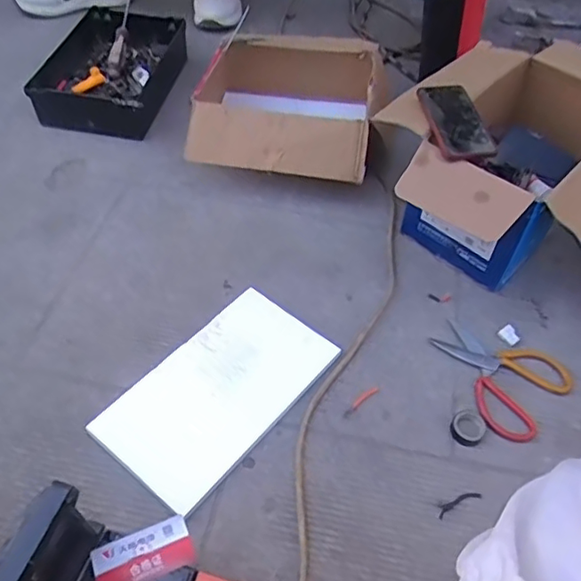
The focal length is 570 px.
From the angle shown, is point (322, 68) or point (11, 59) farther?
point (11, 59)

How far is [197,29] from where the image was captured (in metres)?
1.368

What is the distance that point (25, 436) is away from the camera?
0.763 meters

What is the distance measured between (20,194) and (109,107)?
23.7cm

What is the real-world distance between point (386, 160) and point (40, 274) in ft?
2.077

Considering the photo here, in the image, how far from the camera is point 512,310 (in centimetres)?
92.3

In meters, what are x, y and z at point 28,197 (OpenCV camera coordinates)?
(-0.469, -0.166, 1.034)

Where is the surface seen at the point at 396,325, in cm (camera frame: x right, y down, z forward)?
(16.6, 5.4, 89.2)

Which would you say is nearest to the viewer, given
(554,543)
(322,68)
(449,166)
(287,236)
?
(554,543)

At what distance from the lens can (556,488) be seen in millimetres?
332

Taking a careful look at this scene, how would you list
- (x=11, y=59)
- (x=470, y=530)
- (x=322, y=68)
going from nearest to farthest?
(x=470, y=530), (x=322, y=68), (x=11, y=59)

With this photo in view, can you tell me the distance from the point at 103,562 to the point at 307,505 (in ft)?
0.823

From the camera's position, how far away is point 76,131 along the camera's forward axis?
115.8cm

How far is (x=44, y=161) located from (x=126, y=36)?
0.377 meters

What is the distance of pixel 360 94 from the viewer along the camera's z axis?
114.4 centimetres

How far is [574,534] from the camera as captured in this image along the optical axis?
0.310 m

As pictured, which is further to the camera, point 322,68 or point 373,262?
point 322,68

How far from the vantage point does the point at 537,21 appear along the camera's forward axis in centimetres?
143.1

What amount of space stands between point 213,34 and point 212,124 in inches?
19.24

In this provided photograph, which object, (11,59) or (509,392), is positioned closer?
(509,392)

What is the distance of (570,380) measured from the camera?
83.8 centimetres

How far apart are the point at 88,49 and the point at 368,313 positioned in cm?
92.1

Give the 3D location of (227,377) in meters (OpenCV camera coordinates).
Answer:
(-0.090, 0.124, 0.820)
